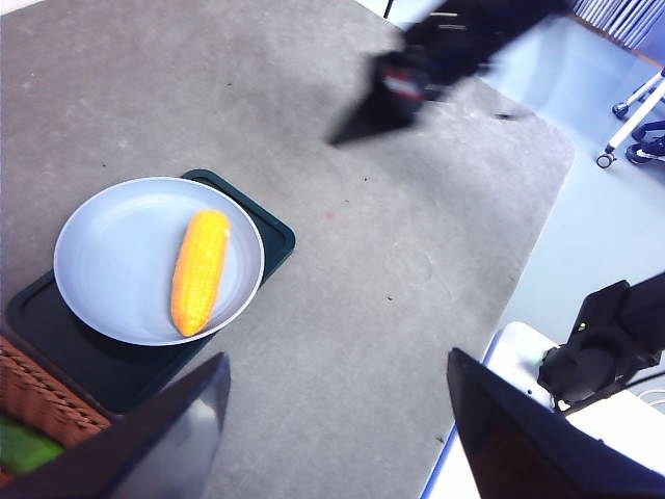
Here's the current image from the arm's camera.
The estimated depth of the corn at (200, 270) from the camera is 0.481 meters.
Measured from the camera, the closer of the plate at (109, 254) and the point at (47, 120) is the plate at (109, 254).
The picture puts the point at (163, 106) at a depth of 0.650 meters.
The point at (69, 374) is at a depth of 0.429 meters.
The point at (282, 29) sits 0.823 meters from the camera.
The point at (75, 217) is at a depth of 0.487 meters.
